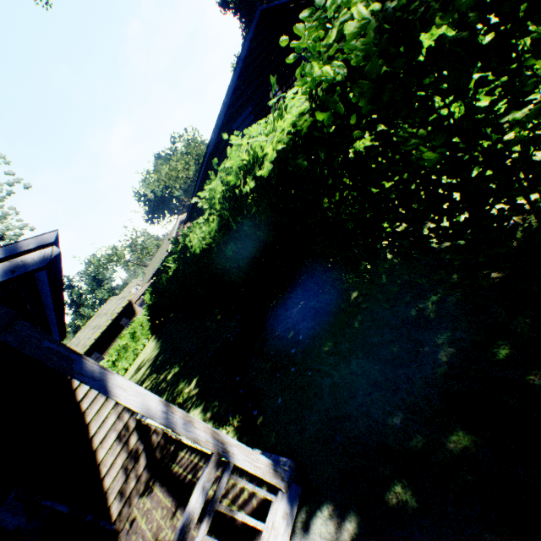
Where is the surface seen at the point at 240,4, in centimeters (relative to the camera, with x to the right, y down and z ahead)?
(-553, -4896, 4981)

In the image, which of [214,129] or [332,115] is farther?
[214,129]

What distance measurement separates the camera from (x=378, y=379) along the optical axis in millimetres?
3332

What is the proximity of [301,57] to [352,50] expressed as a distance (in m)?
14.1

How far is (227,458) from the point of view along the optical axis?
286 cm

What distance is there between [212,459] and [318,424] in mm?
1472

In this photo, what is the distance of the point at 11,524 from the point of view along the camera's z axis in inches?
442

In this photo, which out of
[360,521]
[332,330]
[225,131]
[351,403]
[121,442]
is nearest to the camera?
[360,521]

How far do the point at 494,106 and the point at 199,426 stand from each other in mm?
4235

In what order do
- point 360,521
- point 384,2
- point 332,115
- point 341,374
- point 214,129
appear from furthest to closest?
point 214,129 → point 341,374 → point 360,521 → point 332,115 → point 384,2

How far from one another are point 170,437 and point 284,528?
5.12 meters

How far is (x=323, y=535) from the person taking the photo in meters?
2.67

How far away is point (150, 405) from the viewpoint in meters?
2.63

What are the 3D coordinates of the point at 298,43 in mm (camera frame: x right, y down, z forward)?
(206, -1650, 1967)

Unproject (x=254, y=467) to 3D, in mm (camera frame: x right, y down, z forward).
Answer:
(-172, 2176, 2982)

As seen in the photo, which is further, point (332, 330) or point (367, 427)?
point (332, 330)

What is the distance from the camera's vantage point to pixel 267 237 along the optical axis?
160 inches

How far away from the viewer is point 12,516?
37.1 feet

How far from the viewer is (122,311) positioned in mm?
35375

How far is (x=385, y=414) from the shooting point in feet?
9.75

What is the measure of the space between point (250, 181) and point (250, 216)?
4.69 ft

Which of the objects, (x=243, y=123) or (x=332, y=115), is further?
(x=243, y=123)

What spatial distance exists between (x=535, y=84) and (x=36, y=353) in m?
3.93
